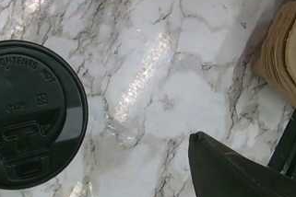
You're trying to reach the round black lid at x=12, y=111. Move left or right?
Left
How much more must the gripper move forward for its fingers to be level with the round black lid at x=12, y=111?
Roughly 1.8 inches
